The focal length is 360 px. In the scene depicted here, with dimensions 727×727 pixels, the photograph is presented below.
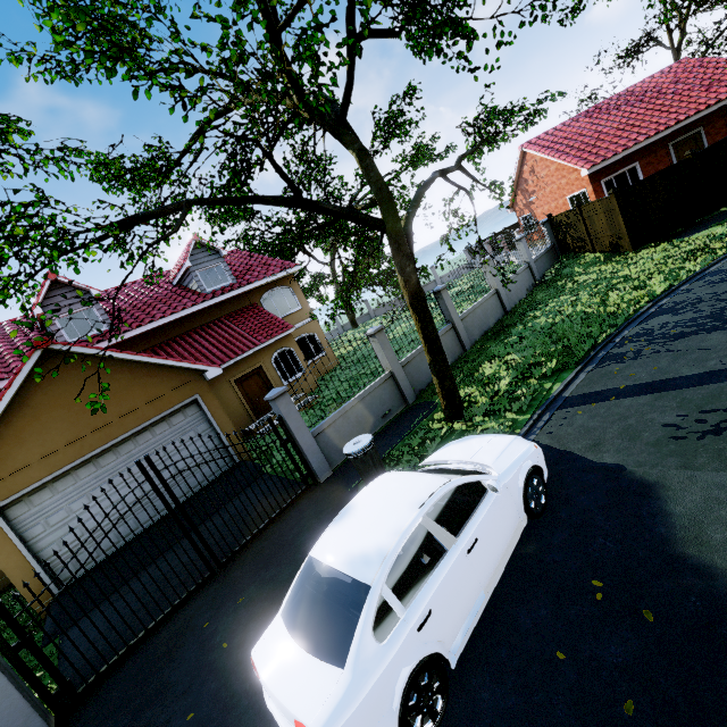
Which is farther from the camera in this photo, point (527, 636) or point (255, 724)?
point (255, 724)

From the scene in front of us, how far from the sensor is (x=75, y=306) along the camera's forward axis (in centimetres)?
1469

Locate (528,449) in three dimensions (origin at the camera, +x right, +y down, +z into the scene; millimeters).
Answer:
(2328, 1208, 5121)

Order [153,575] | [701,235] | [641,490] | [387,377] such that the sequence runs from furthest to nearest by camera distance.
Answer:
[701,235] → [387,377] → [153,575] → [641,490]

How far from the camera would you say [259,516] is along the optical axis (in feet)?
25.9

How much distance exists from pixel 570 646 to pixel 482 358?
8715mm

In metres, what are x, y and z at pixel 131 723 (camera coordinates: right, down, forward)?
(-3.09, 4.78, 4.84)

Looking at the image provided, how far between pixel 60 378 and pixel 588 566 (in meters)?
11.8

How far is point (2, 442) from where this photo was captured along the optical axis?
28.2 feet

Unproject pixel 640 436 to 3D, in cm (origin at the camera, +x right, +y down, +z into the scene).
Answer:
(413, 109, 543)

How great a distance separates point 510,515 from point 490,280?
41.4 ft

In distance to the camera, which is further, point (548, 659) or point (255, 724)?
point (255, 724)

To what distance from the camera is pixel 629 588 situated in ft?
11.8

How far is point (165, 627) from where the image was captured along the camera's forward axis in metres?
6.41

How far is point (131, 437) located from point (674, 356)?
516 inches

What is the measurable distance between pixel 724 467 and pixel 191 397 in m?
11.9

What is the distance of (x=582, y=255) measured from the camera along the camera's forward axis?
17703mm

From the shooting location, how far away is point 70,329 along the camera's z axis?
572 inches

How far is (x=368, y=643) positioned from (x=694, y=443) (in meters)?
4.88

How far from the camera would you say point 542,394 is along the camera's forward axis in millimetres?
7980

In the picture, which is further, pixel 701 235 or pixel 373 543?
pixel 701 235

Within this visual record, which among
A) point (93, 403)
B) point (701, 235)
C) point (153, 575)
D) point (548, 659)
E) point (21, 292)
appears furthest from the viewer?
point (701, 235)

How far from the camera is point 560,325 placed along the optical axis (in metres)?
10.8
